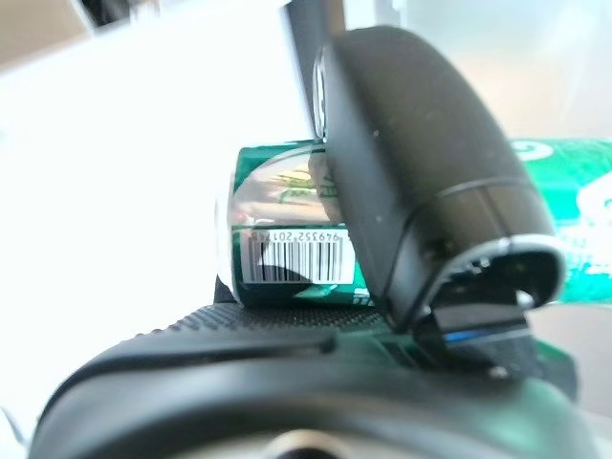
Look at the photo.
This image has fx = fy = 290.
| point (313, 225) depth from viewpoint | 7 centimeters |
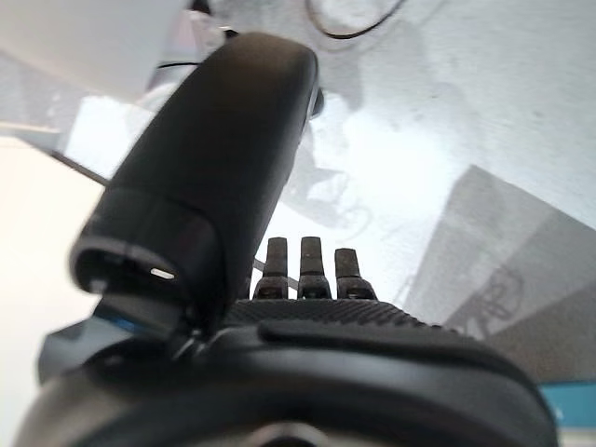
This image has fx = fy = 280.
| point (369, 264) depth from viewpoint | 50 centimeters |
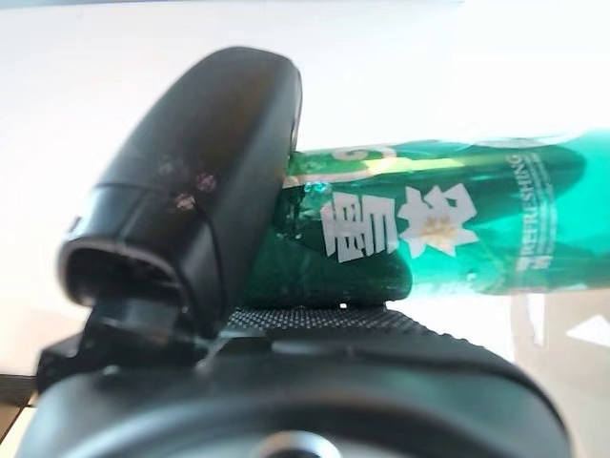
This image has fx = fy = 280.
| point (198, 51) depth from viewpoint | 25 centimeters |
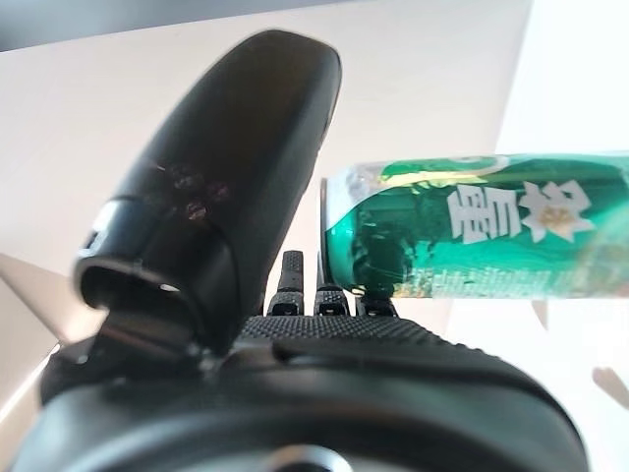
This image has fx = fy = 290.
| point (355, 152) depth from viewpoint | 32 centimeters |
